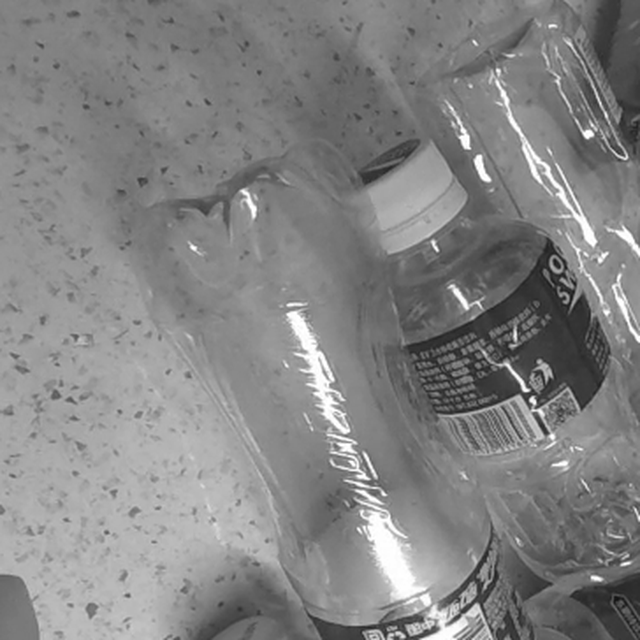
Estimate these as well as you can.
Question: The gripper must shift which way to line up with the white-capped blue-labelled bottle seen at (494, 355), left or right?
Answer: right

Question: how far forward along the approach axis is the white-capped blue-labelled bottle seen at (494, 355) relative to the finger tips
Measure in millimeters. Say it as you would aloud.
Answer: one hundred three millimetres

